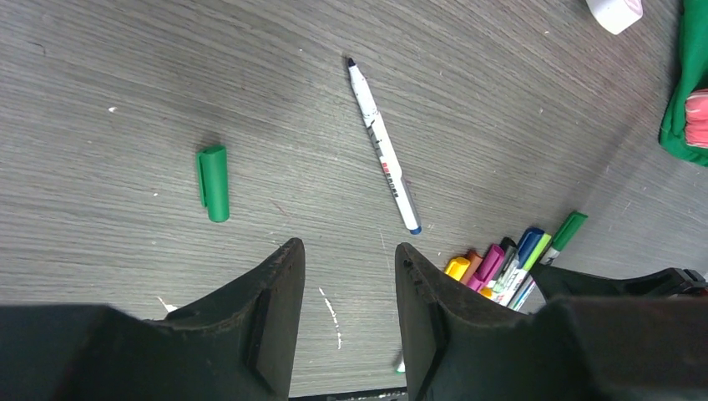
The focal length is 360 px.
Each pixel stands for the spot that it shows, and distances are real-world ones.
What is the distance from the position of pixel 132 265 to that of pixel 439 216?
0.203 metres

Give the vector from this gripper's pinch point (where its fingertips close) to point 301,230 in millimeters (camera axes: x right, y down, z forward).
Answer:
(-31, -1, 81)

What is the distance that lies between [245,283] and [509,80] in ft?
0.697

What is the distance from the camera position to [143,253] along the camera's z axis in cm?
19.7

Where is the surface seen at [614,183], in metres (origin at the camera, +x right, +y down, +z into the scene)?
(0.250, -0.019, 0.342)

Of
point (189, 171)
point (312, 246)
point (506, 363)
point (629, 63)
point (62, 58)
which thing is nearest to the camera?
point (506, 363)

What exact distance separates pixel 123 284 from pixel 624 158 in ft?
1.336

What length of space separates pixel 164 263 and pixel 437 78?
0.191m

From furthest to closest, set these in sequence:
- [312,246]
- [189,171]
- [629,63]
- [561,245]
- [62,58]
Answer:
[561,245] > [629,63] > [312,246] > [189,171] > [62,58]

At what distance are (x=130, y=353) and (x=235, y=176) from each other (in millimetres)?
163

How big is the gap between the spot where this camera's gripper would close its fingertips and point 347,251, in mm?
107

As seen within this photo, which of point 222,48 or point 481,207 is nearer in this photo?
point 222,48

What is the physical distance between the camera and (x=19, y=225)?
16.7cm

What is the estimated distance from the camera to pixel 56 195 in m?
0.166

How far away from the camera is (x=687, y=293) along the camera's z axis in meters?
0.250

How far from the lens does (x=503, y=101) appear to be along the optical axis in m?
0.238

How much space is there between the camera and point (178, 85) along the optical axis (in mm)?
162

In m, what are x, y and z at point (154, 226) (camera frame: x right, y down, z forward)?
(-0.107, 0.013, 0.191)

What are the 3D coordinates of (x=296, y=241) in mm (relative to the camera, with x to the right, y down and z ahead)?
(-22, 15, 138)

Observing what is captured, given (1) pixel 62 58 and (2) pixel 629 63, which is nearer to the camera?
(1) pixel 62 58

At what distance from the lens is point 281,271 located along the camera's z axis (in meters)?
0.104

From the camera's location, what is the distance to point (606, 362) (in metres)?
0.031

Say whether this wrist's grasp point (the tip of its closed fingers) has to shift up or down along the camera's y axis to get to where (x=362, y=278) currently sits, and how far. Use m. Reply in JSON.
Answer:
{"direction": "down", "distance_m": 0.040}

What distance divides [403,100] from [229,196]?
0.113 meters

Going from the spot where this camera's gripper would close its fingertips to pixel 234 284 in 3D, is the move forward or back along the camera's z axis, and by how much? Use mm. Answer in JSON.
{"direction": "back", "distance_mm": 54}

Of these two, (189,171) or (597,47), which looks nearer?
(189,171)

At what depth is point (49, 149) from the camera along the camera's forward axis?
15.6 cm
